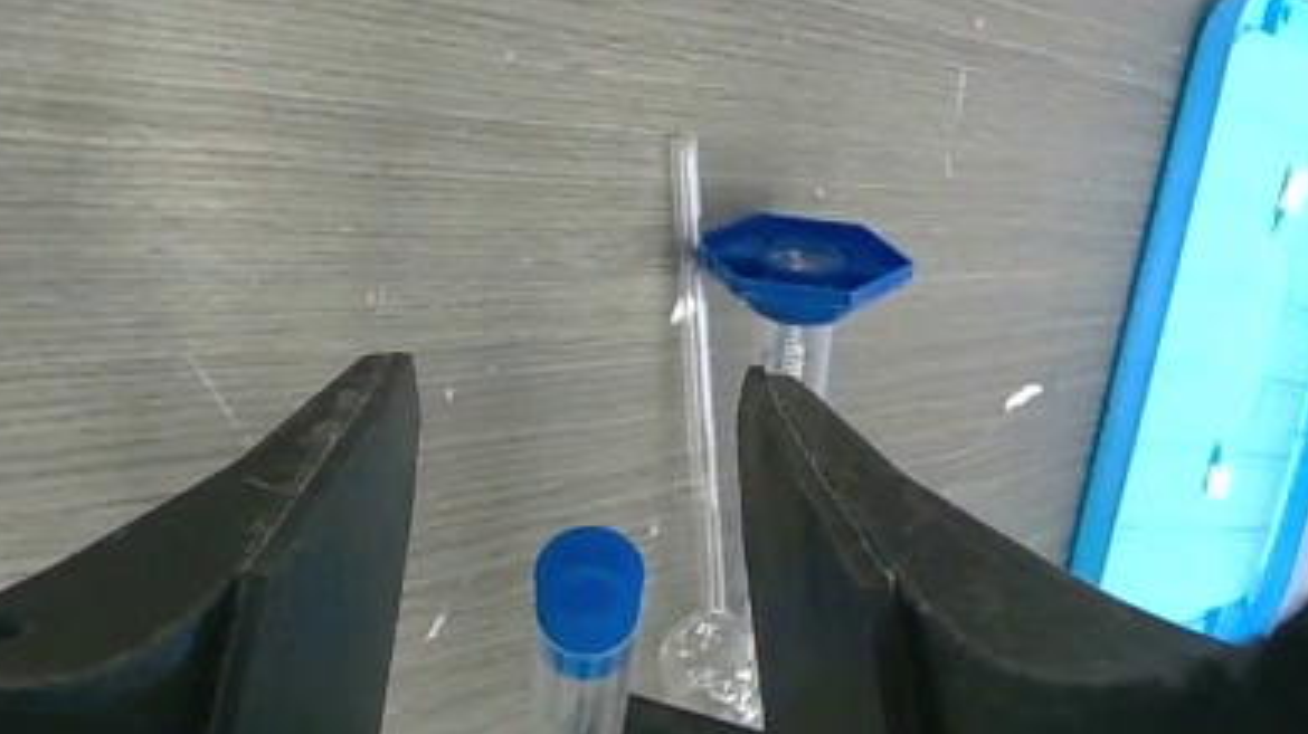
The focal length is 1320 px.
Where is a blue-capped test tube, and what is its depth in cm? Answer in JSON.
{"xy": [585, 581], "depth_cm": 14.8}
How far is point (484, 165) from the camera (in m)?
0.297
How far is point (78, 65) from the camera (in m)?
0.225
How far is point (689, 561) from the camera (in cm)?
38.3
